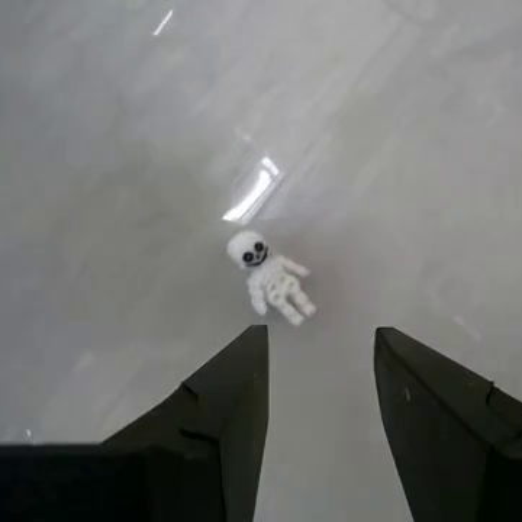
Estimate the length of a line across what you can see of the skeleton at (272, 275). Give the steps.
True size ≈ 2.0 cm
Endpoints: (251, 305), (286, 257)
Size in pixels = sqrt((286 - 251)^2 + (305 - 257)^2) = 59 px
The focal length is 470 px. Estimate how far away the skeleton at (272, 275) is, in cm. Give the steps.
Distance from the camera = focal length * true size / size in pixels = 470 * 2.0 / 59 = 15.9 cm
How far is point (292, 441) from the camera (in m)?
0.169
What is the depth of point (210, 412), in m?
0.066
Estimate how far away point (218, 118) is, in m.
0.145
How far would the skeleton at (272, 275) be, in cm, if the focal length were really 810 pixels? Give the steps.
Distance from the camera = focal length * true size / size in pixels = 810 * 2.0 / 59 = 27.5 cm
